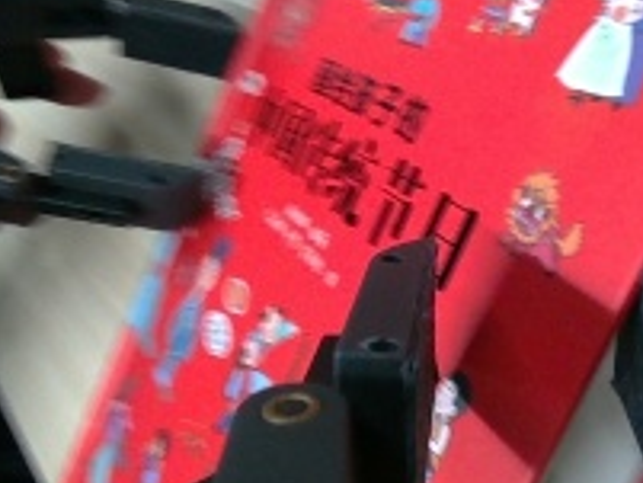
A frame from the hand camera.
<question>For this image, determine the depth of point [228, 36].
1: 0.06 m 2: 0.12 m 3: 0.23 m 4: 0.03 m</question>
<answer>3</answer>
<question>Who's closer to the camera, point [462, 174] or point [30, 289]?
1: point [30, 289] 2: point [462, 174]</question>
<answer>2</answer>
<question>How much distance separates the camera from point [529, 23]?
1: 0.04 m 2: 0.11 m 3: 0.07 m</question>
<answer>2</answer>
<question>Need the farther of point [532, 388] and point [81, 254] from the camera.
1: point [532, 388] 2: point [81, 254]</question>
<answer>2</answer>
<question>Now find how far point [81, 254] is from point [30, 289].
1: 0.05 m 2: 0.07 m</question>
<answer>1</answer>
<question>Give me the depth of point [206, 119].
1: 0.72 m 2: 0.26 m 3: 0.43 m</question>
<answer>2</answer>
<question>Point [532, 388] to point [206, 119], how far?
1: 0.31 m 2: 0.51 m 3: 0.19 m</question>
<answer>3</answer>
